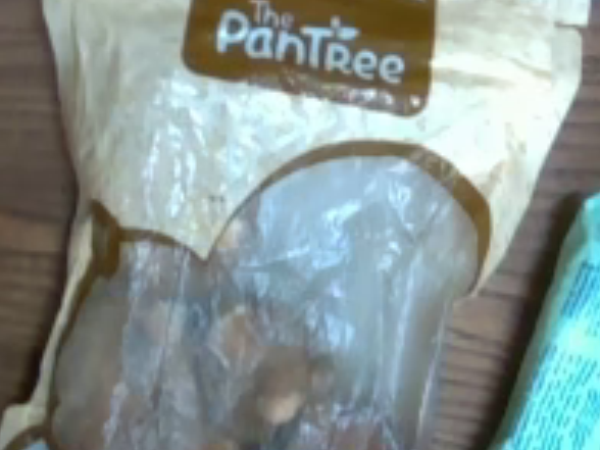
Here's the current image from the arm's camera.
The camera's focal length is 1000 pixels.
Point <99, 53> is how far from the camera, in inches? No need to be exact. 11 in.
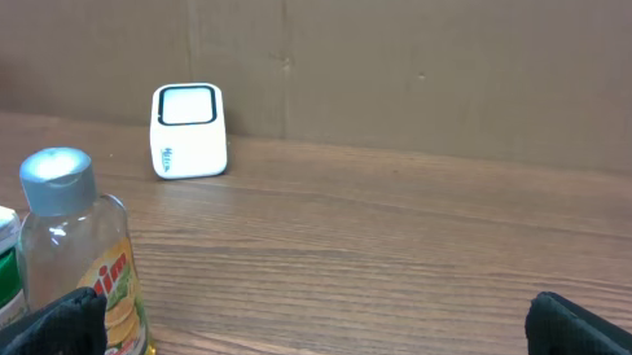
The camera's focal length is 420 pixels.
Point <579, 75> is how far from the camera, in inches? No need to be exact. 21 in.
